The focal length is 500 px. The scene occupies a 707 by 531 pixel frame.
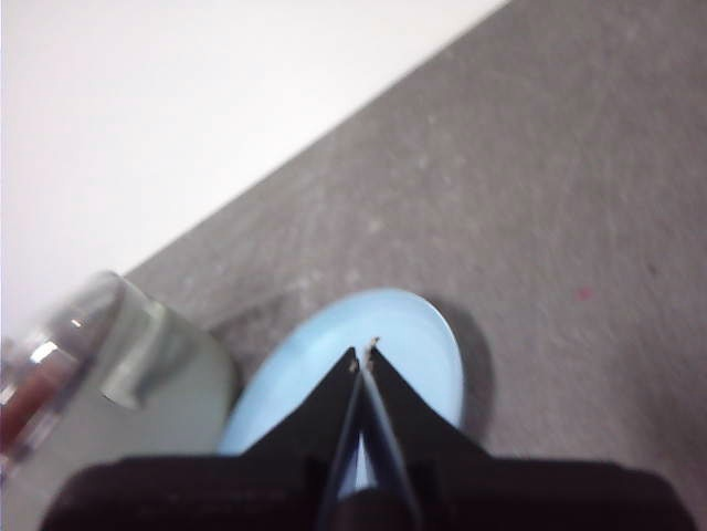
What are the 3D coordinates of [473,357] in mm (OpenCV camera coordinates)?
(68, 58, 307)

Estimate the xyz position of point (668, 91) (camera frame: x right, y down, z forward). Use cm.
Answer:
(21.5, -12.1, 35.0)

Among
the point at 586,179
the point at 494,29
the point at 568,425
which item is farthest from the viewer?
the point at 494,29

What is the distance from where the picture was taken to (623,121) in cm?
36.1

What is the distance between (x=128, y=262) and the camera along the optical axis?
3.157ft

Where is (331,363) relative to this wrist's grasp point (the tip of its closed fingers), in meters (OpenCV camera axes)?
(-0.023, 0.051, 0.252)

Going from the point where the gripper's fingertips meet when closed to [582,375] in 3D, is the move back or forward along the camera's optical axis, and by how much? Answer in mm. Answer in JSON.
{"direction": "forward", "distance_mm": 122}

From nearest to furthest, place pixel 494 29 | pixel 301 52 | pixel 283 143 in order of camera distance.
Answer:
pixel 494 29 < pixel 301 52 < pixel 283 143

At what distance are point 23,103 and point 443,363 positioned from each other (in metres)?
0.779

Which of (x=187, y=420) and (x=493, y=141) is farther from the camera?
(x=493, y=141)

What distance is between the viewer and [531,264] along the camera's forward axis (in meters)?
0.326

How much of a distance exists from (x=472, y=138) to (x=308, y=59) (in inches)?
13.26

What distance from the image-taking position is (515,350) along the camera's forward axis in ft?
0.957

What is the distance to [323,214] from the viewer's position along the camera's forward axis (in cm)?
58.9

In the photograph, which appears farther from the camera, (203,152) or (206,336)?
(203,152)

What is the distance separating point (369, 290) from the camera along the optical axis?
1.398 feet

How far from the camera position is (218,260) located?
70.8cm

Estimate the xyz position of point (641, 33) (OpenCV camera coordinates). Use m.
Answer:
(0.234, -0.193, 0.419)

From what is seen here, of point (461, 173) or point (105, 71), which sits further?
point (105, 71)

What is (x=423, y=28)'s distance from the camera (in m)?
0.682

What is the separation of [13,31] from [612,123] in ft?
2.544

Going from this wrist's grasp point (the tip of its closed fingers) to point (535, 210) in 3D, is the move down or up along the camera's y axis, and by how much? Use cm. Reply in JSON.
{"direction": "up", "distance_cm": 6.4}

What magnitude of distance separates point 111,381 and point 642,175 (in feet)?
1.185

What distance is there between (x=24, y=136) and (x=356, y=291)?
671 millimetres

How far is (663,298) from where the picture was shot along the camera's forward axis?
0.255m

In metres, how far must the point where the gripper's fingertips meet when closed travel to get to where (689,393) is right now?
0.170

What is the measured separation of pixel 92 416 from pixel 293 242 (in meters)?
0.317
